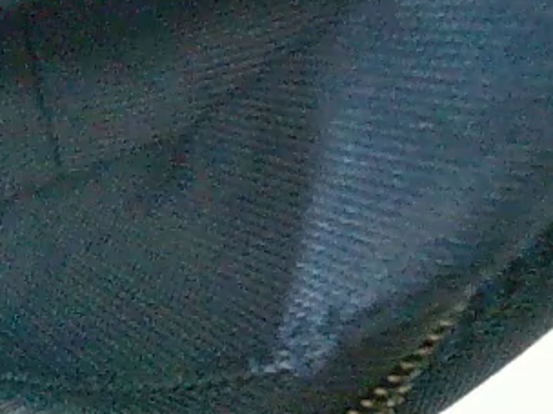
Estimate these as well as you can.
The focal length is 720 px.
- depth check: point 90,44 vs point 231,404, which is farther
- That would be point 90,44.
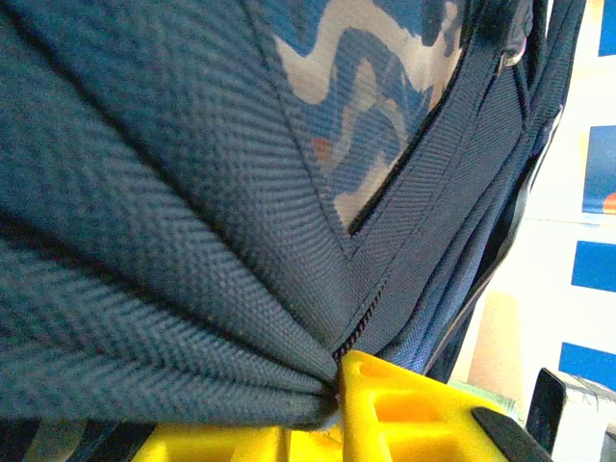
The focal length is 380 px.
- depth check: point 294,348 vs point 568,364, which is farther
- That would be point 568,364.
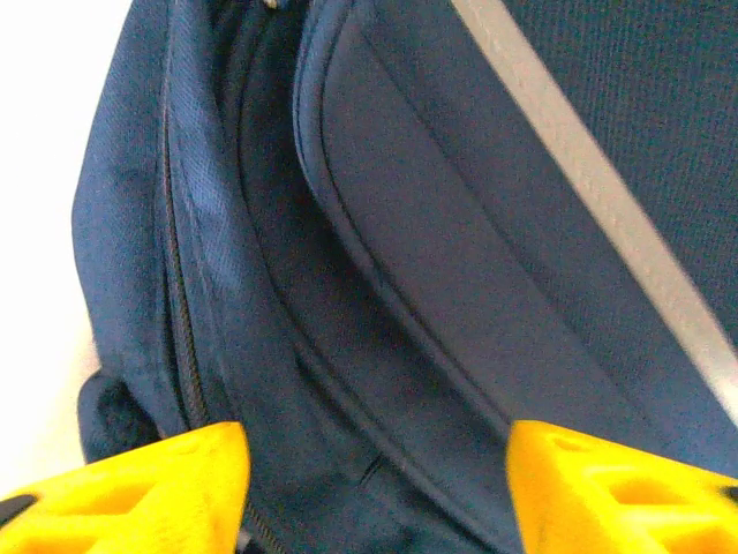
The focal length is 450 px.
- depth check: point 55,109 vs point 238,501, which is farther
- That would be point 55,109.
